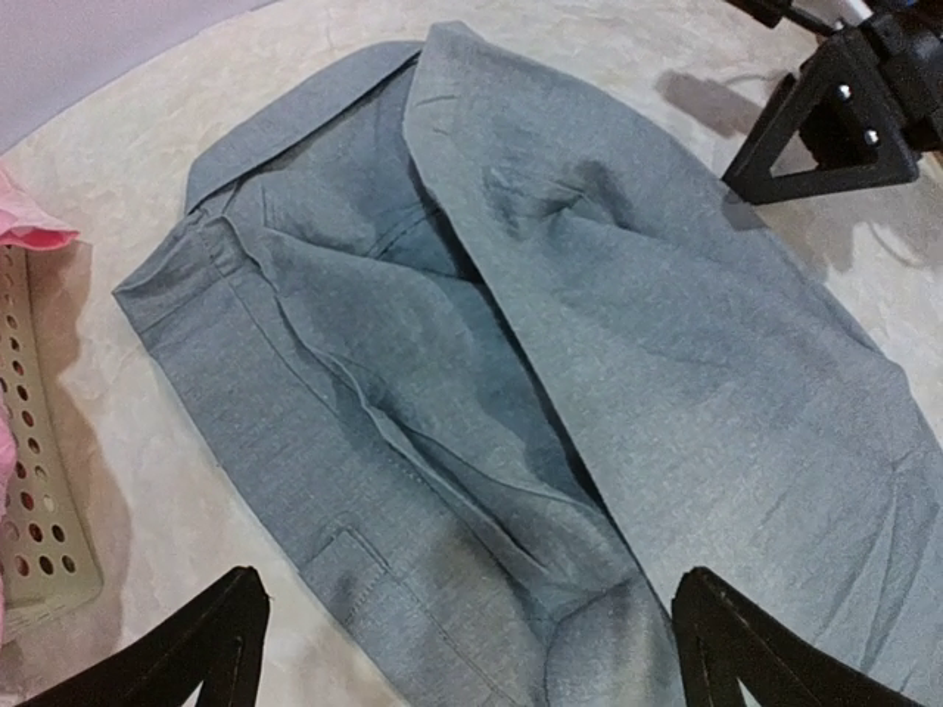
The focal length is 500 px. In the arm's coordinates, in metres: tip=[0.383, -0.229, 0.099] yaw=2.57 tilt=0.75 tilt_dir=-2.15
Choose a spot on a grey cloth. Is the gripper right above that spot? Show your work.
Grey cloth: pixel (512, 376)
Where the gripper would land: (469, 559)
Offset right in the image ≈ 0.015 m
Offset up in the image ≈ 0.064 m
Image right, in the arm's axes = (cos(yaw), sin(yaw)) = (cos(2.57), sin(2.57)) = (-0.841, 0.541)
Image up, in the arm's axes = (-sin(yaw), cos(yaw)) = (-0.541, -0.841)
Move = offset right × image right + offset up × image up = 0.015 × (-0.841, 0.541) + 0.064 × (-0.541, -0.841) = (-0.047, -0.046) m
New position = tip + move = (0.383, -0.229) + (-0.047, -0.046) = (0.336, -0.275) m
Distance to move = √((-0.047)² + (-0.046)²) = 0.066 m
Lined up (within 0.02 m)? 0.066 ≥ 0.02, so no
